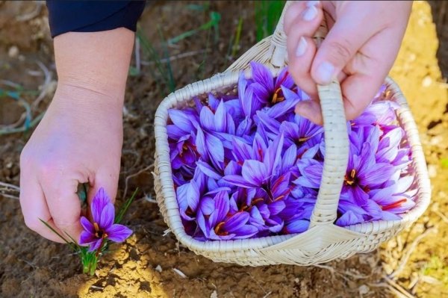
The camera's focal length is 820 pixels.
Question: Range to the surface at (25, 187)?
1. 27.0 in 2. 13.1 in 3. 6.3 in
Answer: 1.

Question: Please tell me the depth of the pile of purple flowers as seen from the camera.
1. 28.4 in 2. 53.9 in 3. 195.1 in 4. 102.6 in
Answer: 1.

Question: I'm trying to figure out how much farther back the surface at (427, 104) is than the purple crocus flower near (101, 223). Any idea?
1. 14.0 in 2. 4.9 in 3. 7.0 in 4. 9.9 in
Answer: 4.

